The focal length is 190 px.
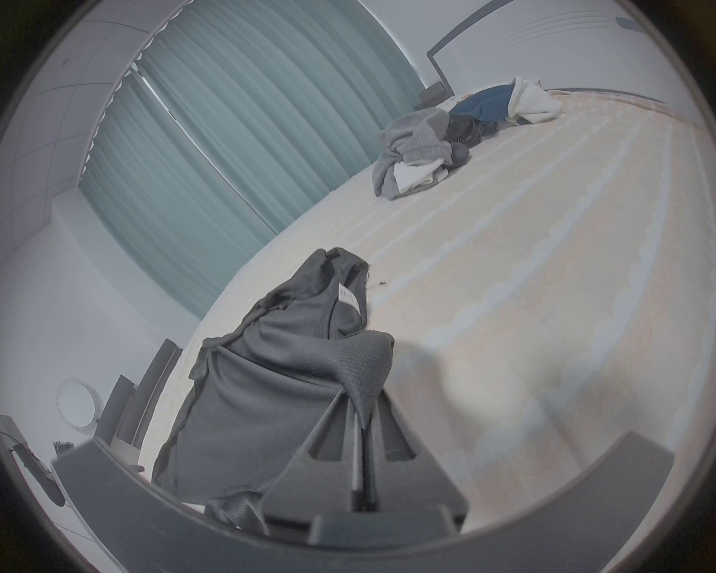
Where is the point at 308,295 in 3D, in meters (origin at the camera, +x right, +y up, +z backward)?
(-0.072, -0.013, -0.279)

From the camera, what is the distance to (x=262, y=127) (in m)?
1.089

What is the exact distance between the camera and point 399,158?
364 millimetres

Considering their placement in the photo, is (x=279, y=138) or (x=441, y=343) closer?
(x=441, y=343)

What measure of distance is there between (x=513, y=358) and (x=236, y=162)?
1825 mm

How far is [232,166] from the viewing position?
1.213 m

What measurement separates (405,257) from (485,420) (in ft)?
0.566

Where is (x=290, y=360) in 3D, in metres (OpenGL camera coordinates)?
(-0.067, -0.074, -0.181)

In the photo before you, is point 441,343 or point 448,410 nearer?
point 448,410

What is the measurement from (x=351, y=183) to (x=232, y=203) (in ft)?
3.748

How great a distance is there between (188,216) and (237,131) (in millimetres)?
889

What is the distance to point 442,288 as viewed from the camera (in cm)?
15.7

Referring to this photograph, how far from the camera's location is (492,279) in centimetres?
13.1

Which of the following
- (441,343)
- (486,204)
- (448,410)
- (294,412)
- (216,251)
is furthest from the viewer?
(216,251)

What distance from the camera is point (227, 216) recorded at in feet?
4.709

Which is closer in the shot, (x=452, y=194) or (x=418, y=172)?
(x=452, y=194)

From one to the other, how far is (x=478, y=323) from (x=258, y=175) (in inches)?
67.53

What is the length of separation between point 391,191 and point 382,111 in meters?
1.387

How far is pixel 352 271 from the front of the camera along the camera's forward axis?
244 millimetres

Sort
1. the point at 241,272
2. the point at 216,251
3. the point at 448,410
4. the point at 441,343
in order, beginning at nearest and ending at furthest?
the point at 448,410 < the point at 441,343 < the point at 241,272 < the point at 216,251

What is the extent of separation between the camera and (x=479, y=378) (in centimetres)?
9.5

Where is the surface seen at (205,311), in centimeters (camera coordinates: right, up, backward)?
(-186.3, -30.2, -199.2)

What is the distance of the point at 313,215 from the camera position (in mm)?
852
